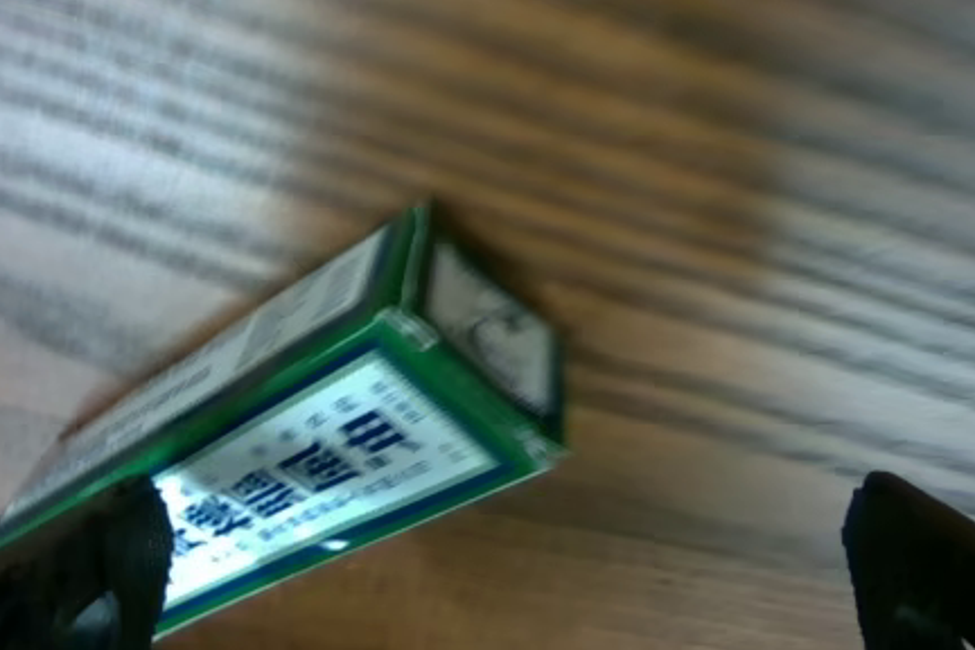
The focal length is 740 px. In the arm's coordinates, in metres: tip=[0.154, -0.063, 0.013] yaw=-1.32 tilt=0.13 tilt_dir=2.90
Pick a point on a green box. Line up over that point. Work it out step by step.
Green box: at (362, 409)
Where the gripper would land: (506, 506)
Gap right in the picture ≈ -0.018 m
Gap up in the picture ≈ 0.016 m
Picture right, in the arm's axes = (cos(yaw), sin(yaw)) = (cos(-1.32), sin(-1.32)) = (0.248, -0.969)
Picture up, in the arm's axes = (-sin(yaw), cos(yaw)) = (0.969, 0.248)
Move = gap right · picture right + gap up · picture up = -0.018 · (0.248, -0.969) + 0.016 · (0.969, 0.248) = (0.011, 0.021) m
Goal = tip + move = (0.154, -0.063) + (0.011, 0.021) = (0.165, -0.042) m
Distance to move = √(0.011² + 0.021²) = 0.024 m
Already lined up (within 0.02 m)? 0.024 ≥ 0.02, so no
